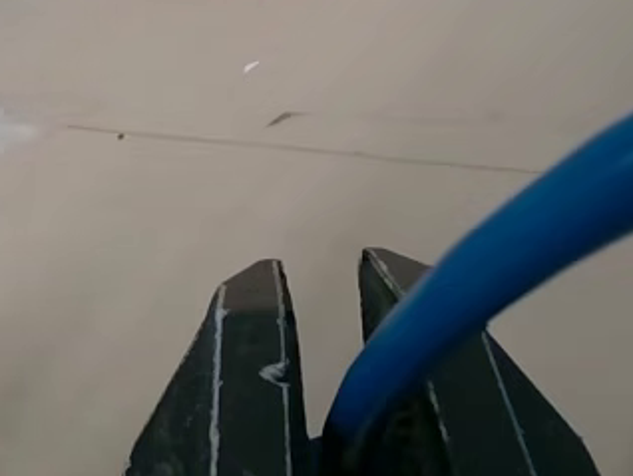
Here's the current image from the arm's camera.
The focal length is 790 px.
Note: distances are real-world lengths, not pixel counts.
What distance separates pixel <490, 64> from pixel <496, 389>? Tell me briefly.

About 21.8cm.

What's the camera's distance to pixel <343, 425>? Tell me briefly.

The camera is 7.2cm from pixel <343, 425>.

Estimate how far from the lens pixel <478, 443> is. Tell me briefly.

6.5cm.

